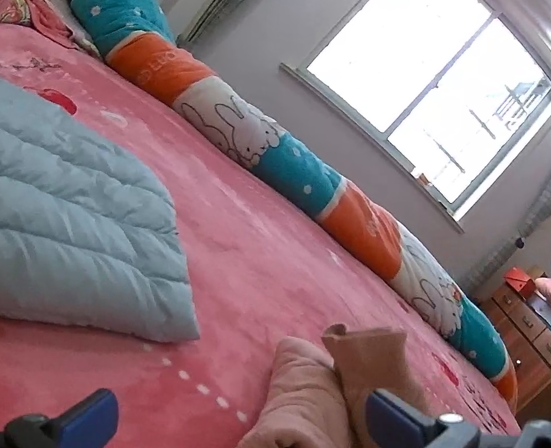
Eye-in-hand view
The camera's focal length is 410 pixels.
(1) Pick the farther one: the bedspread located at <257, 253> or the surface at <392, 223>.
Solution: surface at <392, 223>
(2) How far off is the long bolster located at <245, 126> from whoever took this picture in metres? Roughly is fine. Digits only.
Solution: 0.98
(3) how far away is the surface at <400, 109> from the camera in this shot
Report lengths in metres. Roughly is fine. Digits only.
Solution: 2.38
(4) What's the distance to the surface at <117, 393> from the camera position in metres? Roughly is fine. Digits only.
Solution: 0.22
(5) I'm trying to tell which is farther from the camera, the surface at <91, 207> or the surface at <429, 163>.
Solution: surface at <429, 163>
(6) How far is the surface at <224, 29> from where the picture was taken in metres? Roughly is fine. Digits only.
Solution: 2.18
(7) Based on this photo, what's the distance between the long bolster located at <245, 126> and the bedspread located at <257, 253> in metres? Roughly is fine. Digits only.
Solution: 0.52
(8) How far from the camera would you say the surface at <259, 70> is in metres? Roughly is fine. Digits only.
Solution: 2.25
